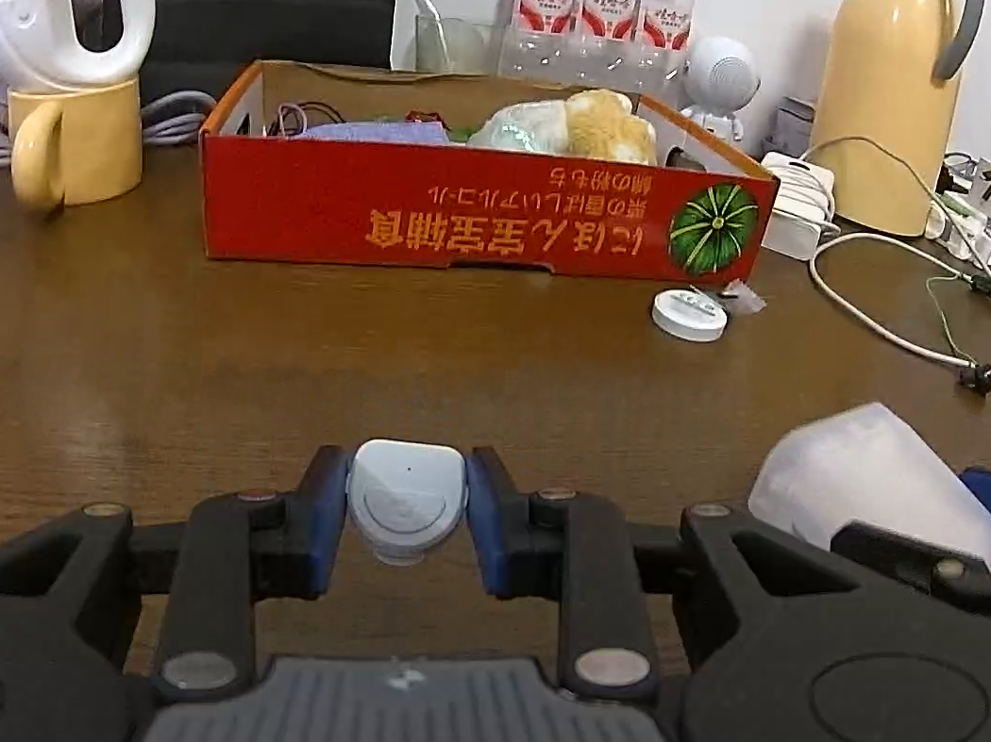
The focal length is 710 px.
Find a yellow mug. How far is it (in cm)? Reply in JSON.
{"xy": [78, 141], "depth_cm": 40.7}
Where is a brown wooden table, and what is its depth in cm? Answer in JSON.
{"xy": [36, 396], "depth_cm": 25.4}
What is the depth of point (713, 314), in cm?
34.7
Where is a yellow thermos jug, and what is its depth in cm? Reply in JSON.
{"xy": [890, 75], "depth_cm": 49.0}
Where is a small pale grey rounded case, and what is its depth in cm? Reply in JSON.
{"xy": [409, 500], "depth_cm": 13.4}
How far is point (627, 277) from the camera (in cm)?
39.5
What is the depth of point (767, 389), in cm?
30.4
